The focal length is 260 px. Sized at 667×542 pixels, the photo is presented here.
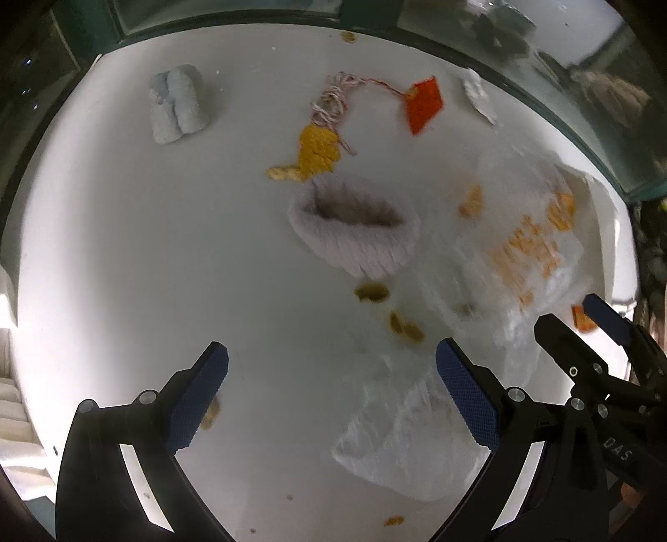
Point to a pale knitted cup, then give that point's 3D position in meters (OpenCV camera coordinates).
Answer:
[359, 227], at (0.015, -0.023, 0.136)

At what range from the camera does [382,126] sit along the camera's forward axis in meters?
0.207

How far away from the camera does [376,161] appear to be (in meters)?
0.198

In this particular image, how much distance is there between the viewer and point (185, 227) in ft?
0.547

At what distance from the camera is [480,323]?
0.596 feet

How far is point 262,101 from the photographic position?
0.196 metres

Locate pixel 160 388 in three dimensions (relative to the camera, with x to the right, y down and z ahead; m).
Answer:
(-0.125, 0.086, 0.143)

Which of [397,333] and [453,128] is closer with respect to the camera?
[397,333]

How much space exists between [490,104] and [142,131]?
1.303 feet

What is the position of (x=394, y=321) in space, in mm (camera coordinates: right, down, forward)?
(44, 35, 174)

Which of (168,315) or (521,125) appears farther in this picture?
(521,125)

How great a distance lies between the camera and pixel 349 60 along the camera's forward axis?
0.732 ft

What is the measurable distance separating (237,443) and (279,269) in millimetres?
131

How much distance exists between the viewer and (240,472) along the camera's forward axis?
138 millimetres

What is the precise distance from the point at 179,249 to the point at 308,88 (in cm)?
19.1

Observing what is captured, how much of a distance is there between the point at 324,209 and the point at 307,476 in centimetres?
19.0

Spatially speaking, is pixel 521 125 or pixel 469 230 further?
pixel 521 125

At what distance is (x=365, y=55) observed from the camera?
0.229 meters
